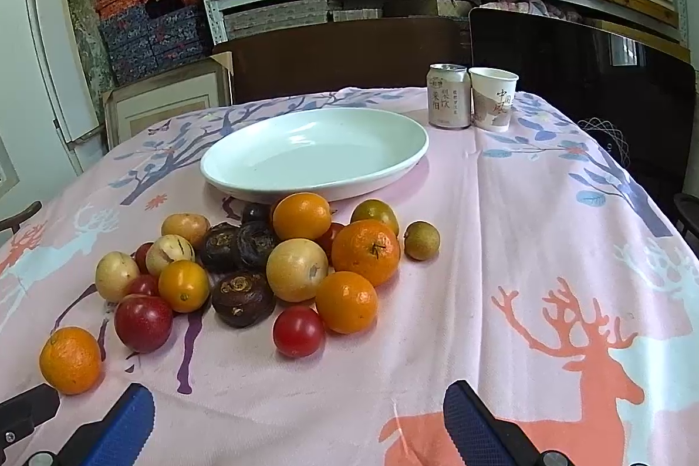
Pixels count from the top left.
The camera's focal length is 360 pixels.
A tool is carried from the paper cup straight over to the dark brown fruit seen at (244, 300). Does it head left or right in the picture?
left

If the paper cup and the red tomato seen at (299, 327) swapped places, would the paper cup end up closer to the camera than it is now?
yes

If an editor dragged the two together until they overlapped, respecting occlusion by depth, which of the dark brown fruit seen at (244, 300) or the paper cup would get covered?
the paper cup

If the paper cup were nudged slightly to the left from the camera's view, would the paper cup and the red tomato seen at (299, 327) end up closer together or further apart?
closer together

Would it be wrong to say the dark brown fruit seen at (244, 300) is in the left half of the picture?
no

